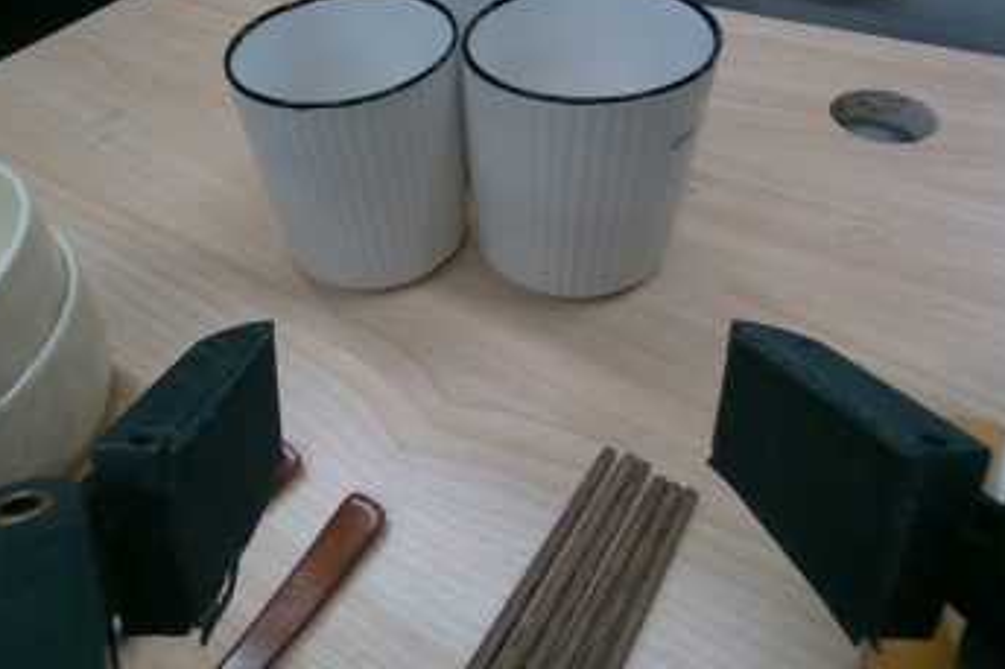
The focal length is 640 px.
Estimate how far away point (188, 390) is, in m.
0.073
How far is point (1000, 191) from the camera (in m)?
0.284
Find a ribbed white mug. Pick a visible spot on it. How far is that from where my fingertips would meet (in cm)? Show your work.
Where the fingertips would meet: at (492, 355), depth ≈ 11.2 cm
Ribbed white mug: at (343, 68), depth ≈ 27.2 cm
Forward = object depth - fingertip depth = 27.2 - 11.2 = 16.0 cm
Right of the fingertips ≈ -5.1 cm
Down from the fingertips ≈ -11.4 cm
Total distance = √(forward² + right² + down²) = √(16.0² + (-5.1)² + (-11.4)²) = 20.3 cm
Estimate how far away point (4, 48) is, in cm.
120.4
